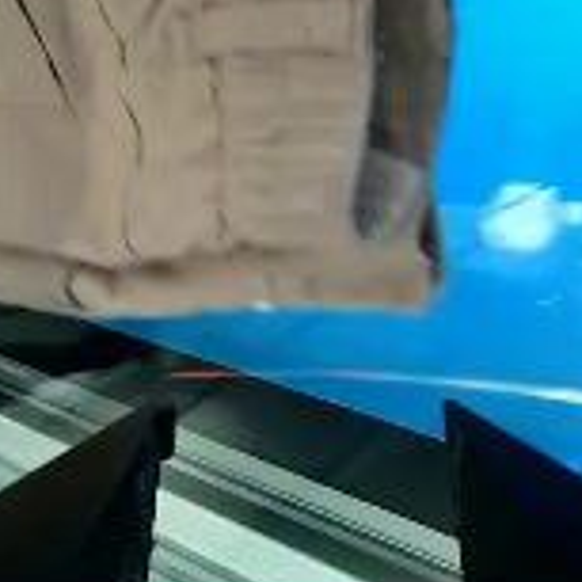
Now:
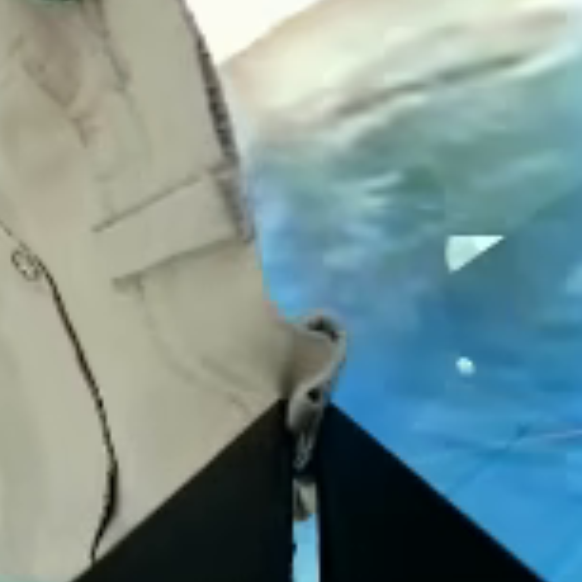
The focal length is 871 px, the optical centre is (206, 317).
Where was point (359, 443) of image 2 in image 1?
on the gripper
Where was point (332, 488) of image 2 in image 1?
on the gripper
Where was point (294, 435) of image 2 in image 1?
on the gripper
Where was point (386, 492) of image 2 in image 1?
on the gripper
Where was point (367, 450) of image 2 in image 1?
on the gripper
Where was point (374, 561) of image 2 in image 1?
on the gripper
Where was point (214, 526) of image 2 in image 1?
on the gripper
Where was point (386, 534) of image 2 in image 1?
on the gripper
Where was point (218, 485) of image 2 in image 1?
on the gripper
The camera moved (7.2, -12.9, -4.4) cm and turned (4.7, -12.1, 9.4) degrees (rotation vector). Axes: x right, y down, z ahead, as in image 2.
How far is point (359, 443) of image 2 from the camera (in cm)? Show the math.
Same point in image 1: it moves with the camera, so can't triangulate
Depth by eye: about 14.1 cm
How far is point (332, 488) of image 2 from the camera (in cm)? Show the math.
Same point in image 1: it moves with the camera, so can't triangulate
Depth by eye: about 13.1 cm
